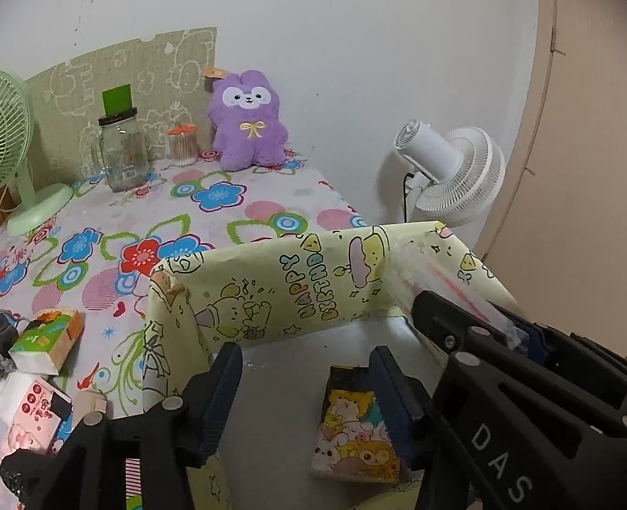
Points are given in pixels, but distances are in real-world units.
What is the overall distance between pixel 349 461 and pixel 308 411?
0.175 feet

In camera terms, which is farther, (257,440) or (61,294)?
(61,294)

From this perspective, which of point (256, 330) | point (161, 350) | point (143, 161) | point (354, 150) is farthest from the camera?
point (354, 150)

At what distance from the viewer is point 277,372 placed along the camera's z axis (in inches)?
7.44

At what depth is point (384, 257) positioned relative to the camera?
0.615 feet

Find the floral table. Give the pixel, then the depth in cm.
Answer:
(218, 212), 36.4 cm

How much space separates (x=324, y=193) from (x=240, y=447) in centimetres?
35.7

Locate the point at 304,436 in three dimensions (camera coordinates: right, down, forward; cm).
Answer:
(-0.5, 11.5, 15.5)

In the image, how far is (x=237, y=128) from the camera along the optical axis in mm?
448

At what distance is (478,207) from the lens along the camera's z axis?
1.825 ft

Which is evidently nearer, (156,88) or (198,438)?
(198,438)

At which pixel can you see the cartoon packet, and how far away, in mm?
[356,433], 136 mm

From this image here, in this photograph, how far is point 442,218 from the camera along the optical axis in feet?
2.071

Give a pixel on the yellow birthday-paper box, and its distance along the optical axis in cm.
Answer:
[254, 286], 16.3 cm

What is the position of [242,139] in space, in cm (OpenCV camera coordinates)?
(-12.0, -20.1, 45.1)

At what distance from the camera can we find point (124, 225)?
331 millimetres

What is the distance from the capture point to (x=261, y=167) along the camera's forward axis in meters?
0.496

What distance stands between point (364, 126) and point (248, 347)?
653mm

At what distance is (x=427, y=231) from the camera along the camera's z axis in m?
0.192

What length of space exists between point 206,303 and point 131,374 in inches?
4.14
